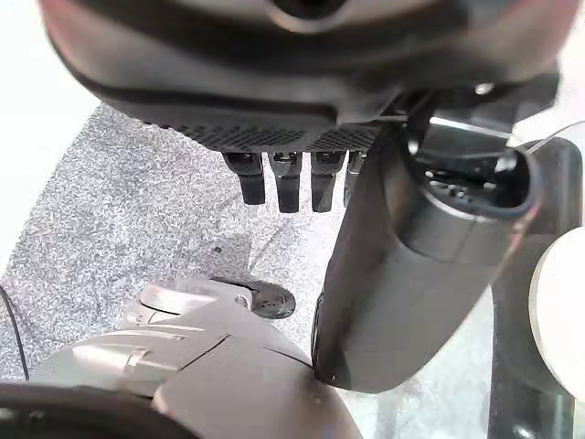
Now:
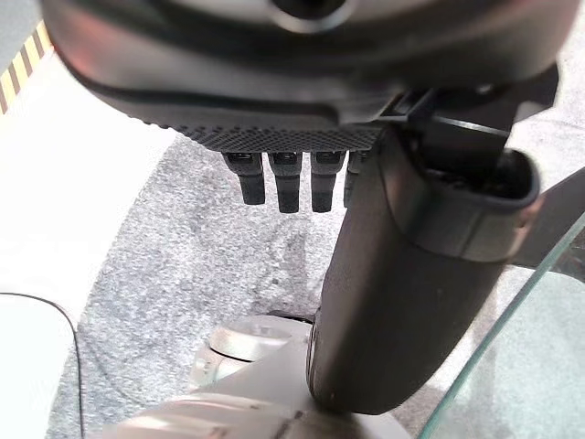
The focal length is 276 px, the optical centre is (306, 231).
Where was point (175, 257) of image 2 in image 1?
[109, 220]
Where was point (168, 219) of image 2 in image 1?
[101, 180]
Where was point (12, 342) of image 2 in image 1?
out of view
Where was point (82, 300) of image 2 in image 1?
[4, 261]
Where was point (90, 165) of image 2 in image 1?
[11, 114]
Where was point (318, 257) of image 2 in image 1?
[262, 228]
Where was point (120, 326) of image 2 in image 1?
[48, 289]
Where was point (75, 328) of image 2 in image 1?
out of view
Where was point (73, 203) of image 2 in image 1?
out of view
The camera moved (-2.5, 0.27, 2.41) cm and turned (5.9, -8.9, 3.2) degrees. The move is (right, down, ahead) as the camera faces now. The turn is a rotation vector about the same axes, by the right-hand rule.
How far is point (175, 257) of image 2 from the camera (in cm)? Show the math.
In image 1: (109, 220)
Lens distortion: small
Without the rotation = (109, 220) rotated by (-5.9, 8.9, -3.2) degrees = (168, 257)
Parallax in x = 168 - 175 = -7 px, too small to triangulate
Depth by eye ≈ 53.3 cm
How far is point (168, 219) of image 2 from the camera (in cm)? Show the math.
In image 1: (101, 180)
Lens distortion: small
Without the rotation = (101, 180) rotated by (-5.9, 8.9, -3.2) degrees = (161, 222)
Parallax in x = 161 - 168 = -7 px, too small to triangulate
Depth by eye ≈ 55.0 cm
